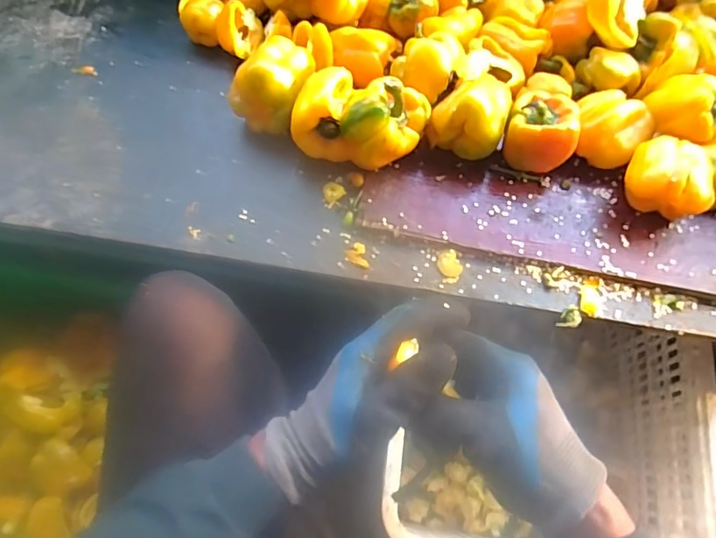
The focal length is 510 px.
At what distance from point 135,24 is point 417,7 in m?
0.379

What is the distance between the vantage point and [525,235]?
0.540 meters

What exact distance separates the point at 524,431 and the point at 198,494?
0.728ft

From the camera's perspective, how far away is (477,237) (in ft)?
1.766

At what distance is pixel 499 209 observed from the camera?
554mm

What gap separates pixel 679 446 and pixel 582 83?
444mm

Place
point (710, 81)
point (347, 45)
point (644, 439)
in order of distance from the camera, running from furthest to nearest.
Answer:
1. point (644, 439)
2. point (347, 45)
3. point (710, 81)

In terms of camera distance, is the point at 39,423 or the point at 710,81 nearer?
the point at 710,81

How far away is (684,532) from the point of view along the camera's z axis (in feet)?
1.887

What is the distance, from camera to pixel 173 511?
1.103ft

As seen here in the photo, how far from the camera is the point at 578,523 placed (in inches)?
11.69

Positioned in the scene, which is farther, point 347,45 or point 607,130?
point 347,45

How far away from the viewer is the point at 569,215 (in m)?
0.550

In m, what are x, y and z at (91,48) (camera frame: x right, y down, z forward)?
(-0.348, -0.288, 0.664)

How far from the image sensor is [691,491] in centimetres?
56.8

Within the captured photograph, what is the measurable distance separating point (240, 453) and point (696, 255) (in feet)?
1.599

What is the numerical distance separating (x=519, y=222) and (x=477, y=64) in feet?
0.636

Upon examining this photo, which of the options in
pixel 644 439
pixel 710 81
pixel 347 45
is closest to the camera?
pixel 710 81

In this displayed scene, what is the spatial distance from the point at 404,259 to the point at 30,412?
0.477 metres

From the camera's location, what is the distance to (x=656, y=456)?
656 millimetres

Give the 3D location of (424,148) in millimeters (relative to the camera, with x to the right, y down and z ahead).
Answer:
(76, -139, 586)

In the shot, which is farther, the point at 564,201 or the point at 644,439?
the point at 644,439

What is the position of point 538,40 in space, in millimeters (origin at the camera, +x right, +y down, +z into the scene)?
(207, -261, 582)
